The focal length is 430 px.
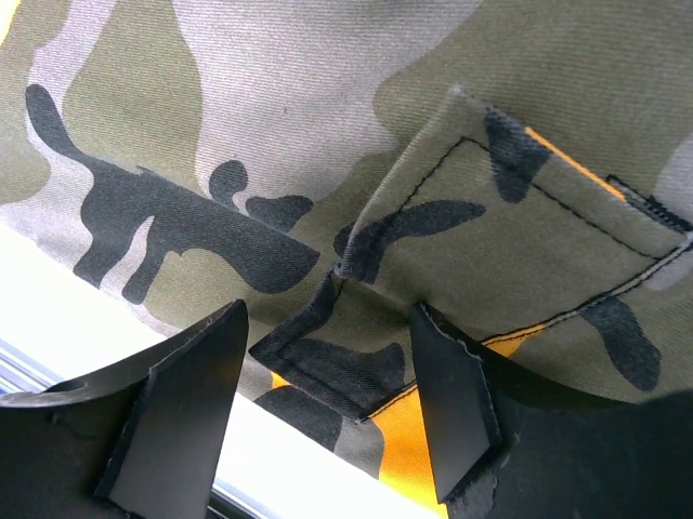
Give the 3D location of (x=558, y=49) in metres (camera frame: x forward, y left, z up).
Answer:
(0.097, -0.049, 0.050)

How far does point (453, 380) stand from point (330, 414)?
9.5 centimetres

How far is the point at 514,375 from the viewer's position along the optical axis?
3.30 inches

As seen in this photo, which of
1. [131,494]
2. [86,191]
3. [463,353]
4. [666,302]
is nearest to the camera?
[131,494]

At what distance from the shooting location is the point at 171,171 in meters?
0.150

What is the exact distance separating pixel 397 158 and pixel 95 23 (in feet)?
0.346

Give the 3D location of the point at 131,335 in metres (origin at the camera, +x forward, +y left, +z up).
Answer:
(0.232, 0.118, -0.038)

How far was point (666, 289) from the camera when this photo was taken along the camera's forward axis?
0.115 metres

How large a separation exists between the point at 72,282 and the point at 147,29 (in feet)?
0.503

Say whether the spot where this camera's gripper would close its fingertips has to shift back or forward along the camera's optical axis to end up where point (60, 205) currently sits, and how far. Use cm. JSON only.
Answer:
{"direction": "forward", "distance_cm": 2.7}

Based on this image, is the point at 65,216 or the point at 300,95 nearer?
the point at 300,95

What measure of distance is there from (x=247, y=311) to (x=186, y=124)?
67mm

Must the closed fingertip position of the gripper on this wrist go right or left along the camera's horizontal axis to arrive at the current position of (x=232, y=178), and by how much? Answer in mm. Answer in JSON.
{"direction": "left", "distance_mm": 32}

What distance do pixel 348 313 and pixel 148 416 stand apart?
0.086 m

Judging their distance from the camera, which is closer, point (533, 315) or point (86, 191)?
point (533, 315)

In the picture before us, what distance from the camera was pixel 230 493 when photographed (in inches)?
11.49

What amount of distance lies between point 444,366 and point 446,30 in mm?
82

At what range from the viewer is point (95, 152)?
0.158 meters

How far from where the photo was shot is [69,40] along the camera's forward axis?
13.9cm

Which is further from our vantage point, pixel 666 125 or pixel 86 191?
pixel 86 191

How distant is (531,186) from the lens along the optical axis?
0.112 metres

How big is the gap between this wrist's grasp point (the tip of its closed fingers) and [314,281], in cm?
1.2

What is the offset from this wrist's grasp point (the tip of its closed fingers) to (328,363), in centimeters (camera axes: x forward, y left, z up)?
(1.5, 0.1, -2.1)

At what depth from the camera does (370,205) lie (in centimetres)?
12.7

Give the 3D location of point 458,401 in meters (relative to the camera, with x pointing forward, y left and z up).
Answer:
(0.091, -0.024, -0.029)

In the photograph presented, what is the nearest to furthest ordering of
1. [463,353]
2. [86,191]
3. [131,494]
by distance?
[131,494], [463,353], [86,191]

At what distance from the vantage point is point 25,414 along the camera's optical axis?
48mm
